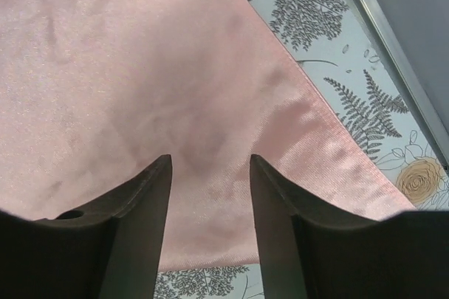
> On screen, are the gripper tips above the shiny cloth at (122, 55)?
No.
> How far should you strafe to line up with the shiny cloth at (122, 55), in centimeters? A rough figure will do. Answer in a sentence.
Laterally, the shiny cloth at (122, 55) lies away from the gripper tips by 5 centimeters left.
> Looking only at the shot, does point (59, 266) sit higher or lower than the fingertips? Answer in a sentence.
In the shot, point (59, 266) appears lower than the fingertips.
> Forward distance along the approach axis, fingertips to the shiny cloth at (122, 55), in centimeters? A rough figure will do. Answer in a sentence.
For the fingertips to be even with the shiny cloth at (122, 55), the arm must advance 5 centimeters.
